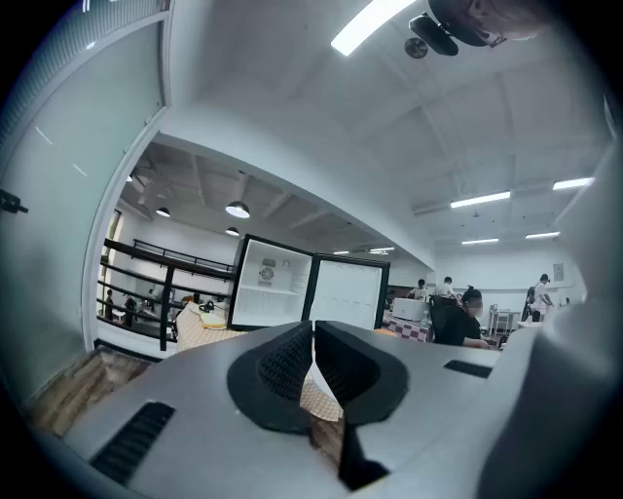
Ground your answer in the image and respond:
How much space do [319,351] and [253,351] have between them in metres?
0.053

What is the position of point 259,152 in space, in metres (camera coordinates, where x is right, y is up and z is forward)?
(-0.635, 1.163, 1.524)

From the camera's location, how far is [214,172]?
3.074 m

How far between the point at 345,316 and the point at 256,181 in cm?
360.1

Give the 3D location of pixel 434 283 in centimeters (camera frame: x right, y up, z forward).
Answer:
(433.6, -120.2, 426.9)

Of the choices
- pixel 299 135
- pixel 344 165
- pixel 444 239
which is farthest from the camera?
pixel 444 239

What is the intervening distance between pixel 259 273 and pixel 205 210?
4819 millimetres

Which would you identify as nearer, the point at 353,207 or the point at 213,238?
the point at 353,207

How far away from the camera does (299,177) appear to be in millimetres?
1803

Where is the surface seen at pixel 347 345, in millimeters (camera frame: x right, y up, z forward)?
(19, -53, 72)

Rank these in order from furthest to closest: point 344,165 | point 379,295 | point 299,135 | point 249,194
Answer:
point 249,194 → point 344,165 → point 299,135 → point 379,295

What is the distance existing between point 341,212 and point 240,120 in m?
1.930

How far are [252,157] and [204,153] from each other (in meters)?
0.566

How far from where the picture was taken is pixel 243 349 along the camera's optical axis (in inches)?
2.49

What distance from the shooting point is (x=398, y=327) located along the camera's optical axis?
4.470 feet

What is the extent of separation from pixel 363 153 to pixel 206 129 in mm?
2739

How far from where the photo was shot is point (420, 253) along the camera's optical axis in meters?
3.781

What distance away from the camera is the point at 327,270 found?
2.706 ft

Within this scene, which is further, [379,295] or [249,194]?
[249,194]

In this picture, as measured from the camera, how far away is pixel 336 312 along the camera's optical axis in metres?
0.752

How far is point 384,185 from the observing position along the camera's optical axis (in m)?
2.974

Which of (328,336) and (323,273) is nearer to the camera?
(328,336)

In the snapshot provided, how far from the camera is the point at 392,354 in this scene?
57mm
